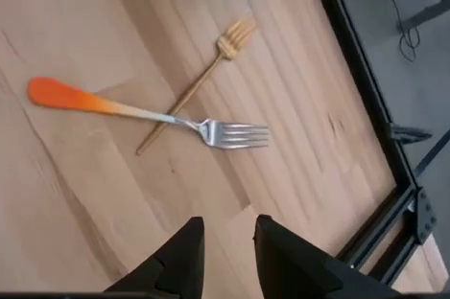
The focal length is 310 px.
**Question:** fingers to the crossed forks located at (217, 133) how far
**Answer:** 19.4 centimetres, roughly.

